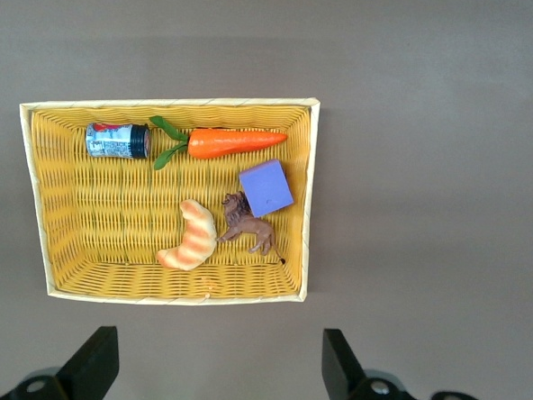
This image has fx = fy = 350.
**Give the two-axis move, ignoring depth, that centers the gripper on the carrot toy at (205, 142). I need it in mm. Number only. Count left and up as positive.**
(+44, +115)

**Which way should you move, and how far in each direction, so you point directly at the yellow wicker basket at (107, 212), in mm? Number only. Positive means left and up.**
(+203, +12)

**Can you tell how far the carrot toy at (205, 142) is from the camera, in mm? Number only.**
487

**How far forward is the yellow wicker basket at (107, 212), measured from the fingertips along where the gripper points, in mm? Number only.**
384

